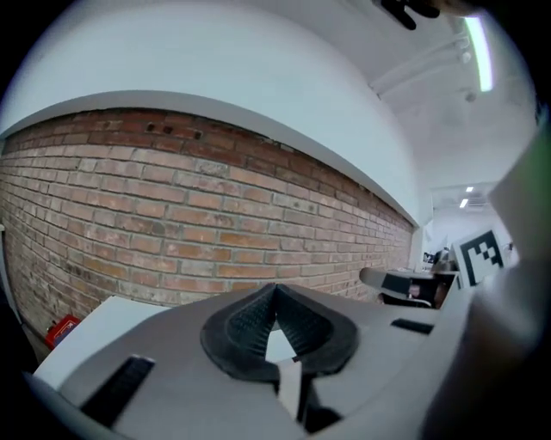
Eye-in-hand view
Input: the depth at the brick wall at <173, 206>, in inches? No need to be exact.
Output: That's 14 in.
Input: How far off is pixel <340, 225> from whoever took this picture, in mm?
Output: 700 mm.
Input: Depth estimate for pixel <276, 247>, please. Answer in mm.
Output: Looks like 524 mm.
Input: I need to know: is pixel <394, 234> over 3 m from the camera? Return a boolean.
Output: false
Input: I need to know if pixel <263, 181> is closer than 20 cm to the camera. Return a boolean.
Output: false
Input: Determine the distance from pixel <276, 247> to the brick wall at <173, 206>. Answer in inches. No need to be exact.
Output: Around 16 in.
